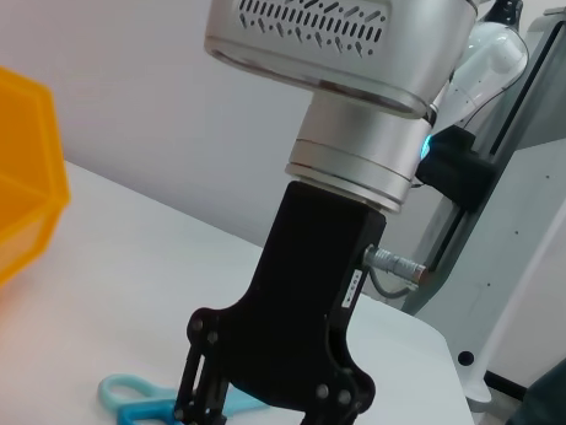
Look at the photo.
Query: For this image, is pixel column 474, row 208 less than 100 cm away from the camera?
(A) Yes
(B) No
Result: (B)
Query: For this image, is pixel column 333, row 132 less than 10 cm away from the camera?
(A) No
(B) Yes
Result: (A)
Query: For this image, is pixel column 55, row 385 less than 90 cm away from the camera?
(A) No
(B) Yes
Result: (B)
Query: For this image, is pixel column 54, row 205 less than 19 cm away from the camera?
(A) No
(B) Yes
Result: (A)
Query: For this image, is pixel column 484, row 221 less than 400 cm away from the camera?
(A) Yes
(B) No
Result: (A)
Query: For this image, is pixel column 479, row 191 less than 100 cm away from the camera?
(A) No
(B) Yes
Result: (A)
